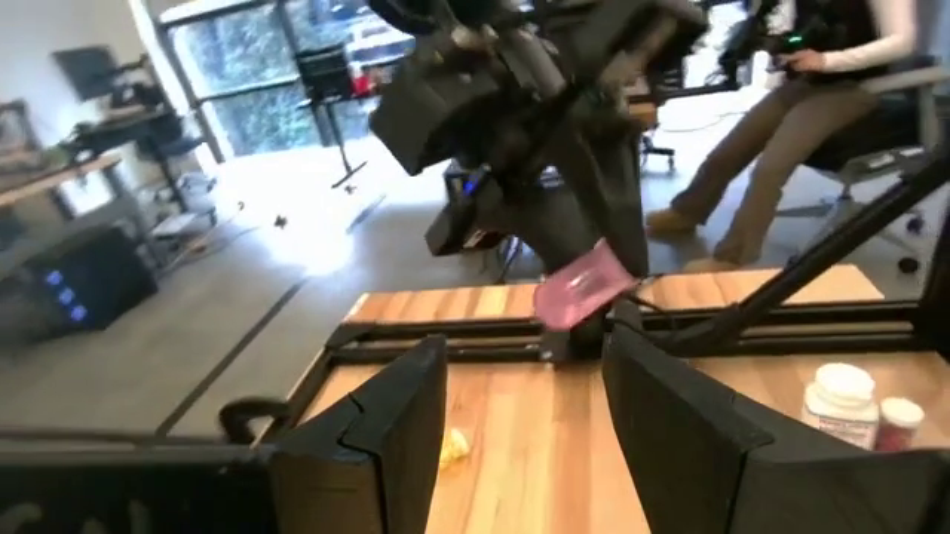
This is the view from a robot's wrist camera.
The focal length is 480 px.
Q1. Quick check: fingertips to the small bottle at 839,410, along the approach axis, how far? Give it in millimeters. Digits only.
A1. 239

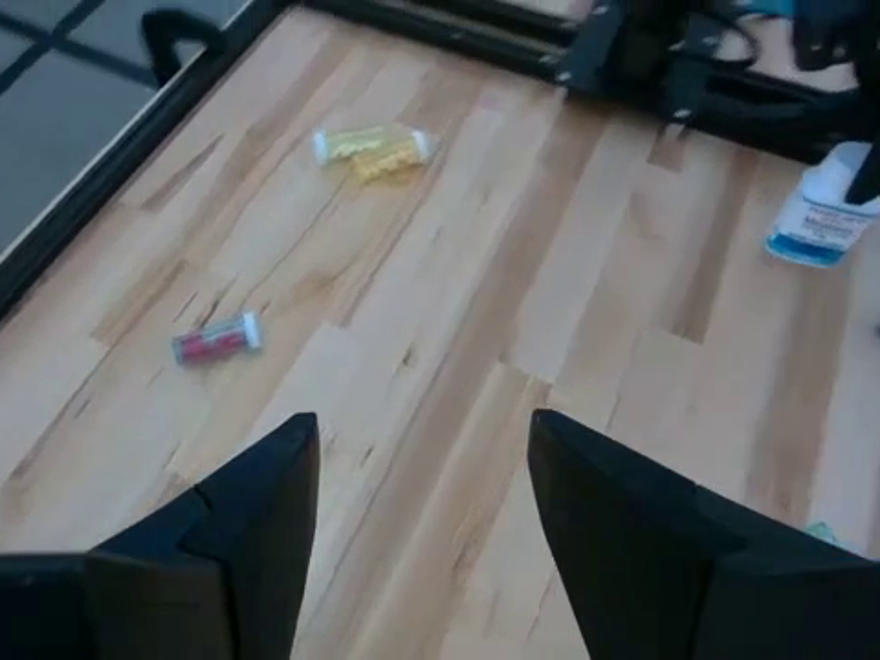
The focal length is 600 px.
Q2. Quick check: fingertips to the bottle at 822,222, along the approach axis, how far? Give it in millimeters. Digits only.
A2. 303

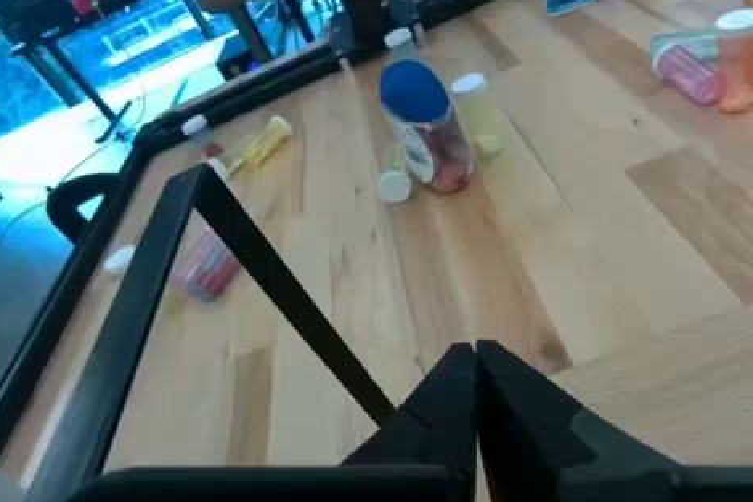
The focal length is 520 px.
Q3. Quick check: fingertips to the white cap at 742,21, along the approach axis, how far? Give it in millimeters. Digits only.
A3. 258

